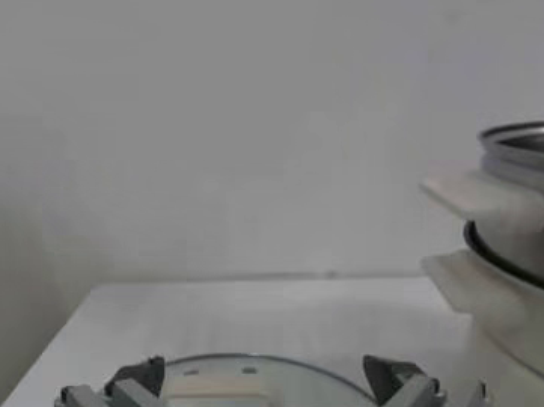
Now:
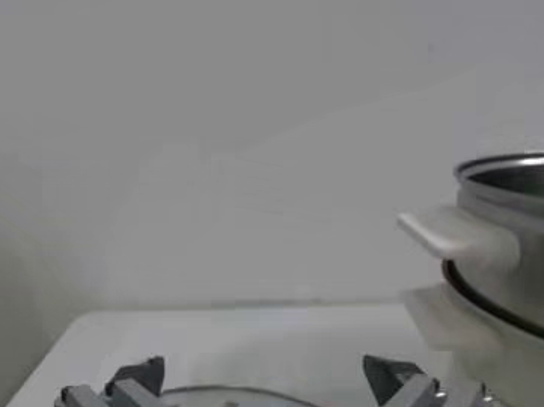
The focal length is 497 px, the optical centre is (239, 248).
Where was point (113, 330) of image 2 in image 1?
[130, 301]
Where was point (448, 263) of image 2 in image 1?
[470, 228]
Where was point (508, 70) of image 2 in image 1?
[531, 39]
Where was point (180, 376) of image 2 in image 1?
[193, 346]
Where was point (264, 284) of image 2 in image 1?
[279, 256]
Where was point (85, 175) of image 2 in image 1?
[100, 146]
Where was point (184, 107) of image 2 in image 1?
[200, 78]
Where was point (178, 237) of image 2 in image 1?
[193, 209]
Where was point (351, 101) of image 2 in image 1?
[369, 71]
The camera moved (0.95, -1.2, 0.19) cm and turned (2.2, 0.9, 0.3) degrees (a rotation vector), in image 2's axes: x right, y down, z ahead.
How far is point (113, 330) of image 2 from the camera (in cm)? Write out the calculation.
Match in image 1: (130, 301)
Lens distortion: small
Corrected for the turn = (130, 301) rotated by (-2.2, -0.9, -0.3) degrees = (122, 321)
Disparity in x = 122 - 113 = 9 px, too small to triangulate
Depth by eye ~ 62.5 cm
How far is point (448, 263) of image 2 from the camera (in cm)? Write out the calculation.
Match in image 1: (470, 228)
Lens distortion: small
Corrected for the turn = (470, 228) rotated by (-2.2, -0.9, -0.3) degrees = (460, 246)
Disparity in y = 246 - 263 = -17 px
Pixels from centre = 246 - 248 = -2 px
Depth = (focal length * move down - pixels from centre * move ahead) / disparity = (497 * (-1.2) - (-2) * 0.19) / (-17) = (-596.4 - (-0.38)) / (-17) = -596.02 / (-17) = 35.1 cm
